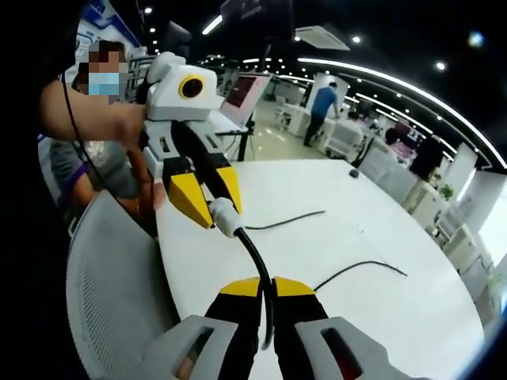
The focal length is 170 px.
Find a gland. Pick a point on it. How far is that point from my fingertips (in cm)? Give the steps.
Where the fingertips would meet: at (265, 272), depth ≈ 12.5 cm
Gland: at (223, 216), depth ≈ 12.0 cm
Ahead = object depth - fingertip depth = 12.0 - 12.5 = -0.5 cm
Right of the fingertips ≈ -3.1 cm
Down from the fingertips ≈ -4.7 cm
Straight-line distance = √(ahead² + right² + down²) = √((-0.5)² + (-3.1)² + (-4.7)²) = 5.7 cm
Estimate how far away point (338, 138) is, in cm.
246.3
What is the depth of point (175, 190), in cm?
12.1
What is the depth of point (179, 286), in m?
0.262
